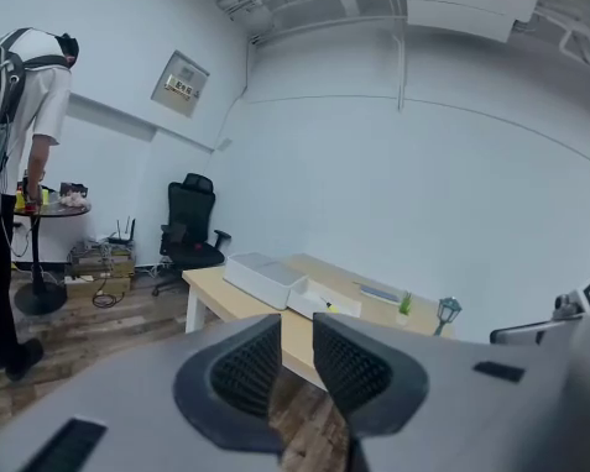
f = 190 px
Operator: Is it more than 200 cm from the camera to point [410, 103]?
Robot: nope
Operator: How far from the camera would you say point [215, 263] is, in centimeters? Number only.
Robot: 166.9
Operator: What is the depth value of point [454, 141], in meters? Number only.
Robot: 0.933
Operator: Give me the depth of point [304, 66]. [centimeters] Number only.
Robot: 146.4
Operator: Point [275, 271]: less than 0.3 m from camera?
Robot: nope
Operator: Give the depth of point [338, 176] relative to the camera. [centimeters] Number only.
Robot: 134.0
